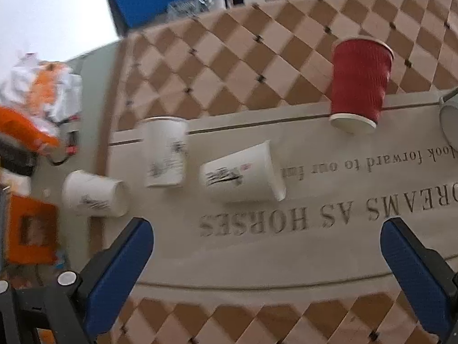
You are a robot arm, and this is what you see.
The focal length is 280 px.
physical length of the white paper cup @ (166, 152)	9.2cm
the red paper cup @ (358, 84) depth	33.0cm
the checked tablecloth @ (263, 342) camera depth	29.0cm
